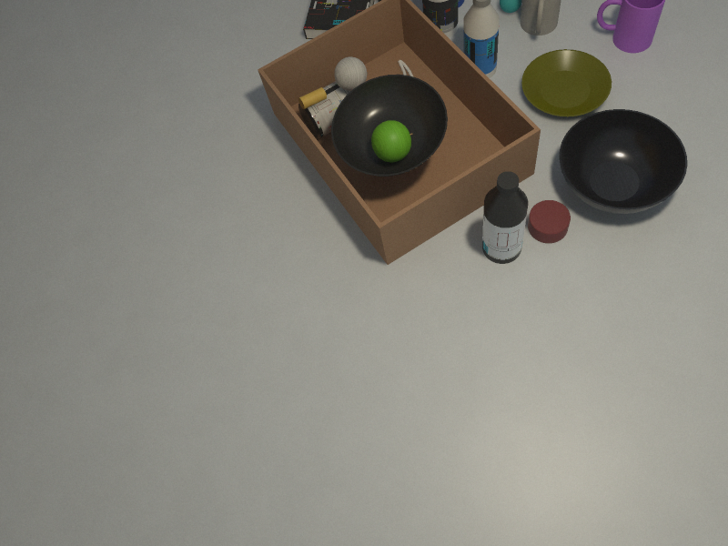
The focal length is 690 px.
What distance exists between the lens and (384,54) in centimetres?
135.1

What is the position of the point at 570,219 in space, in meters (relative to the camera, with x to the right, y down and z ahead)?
(0.328, -0.085, 1.103)

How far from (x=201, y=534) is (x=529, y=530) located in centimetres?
45.8

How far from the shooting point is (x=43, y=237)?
126.3 cm

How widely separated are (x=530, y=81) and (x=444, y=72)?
0.157 metres

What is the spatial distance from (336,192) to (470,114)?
0.954 ft

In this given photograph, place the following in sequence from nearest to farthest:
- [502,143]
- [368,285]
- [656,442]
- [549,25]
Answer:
[656,442] → [368,285] → [502,143] → [549,25]

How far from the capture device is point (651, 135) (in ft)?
3.741

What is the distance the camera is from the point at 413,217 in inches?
42.11

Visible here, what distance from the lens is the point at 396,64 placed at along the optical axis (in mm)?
1335

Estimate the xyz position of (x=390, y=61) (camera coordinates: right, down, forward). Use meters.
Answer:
(0.052, -0.409, 1.340)

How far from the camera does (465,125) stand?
1.248 meters

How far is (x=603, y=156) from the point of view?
1176mm

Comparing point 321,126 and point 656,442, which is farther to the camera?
point 321,126

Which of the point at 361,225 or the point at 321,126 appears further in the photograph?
the point at 321,126

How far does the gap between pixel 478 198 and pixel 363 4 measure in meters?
0.517

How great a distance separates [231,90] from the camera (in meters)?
1.365

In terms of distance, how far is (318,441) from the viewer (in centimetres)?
102.7

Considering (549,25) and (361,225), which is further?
(549,25)

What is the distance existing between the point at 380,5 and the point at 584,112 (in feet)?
1.345

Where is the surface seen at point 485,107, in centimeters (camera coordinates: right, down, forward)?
(21.0, -28.5, 119.7)

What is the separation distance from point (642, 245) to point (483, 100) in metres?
0.356

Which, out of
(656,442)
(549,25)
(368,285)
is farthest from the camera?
(549,25)
